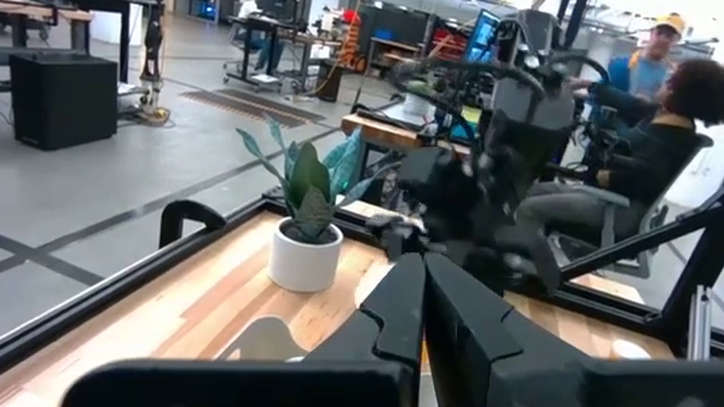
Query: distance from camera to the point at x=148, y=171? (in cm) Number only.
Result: 311.5
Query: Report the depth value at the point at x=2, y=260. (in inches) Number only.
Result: 77.2
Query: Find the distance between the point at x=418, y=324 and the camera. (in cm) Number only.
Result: 7.1
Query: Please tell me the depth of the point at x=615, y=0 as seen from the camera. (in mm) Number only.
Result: 4094
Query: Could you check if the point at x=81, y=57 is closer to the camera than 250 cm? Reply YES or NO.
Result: NO
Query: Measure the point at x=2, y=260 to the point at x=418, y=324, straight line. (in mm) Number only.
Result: 2456
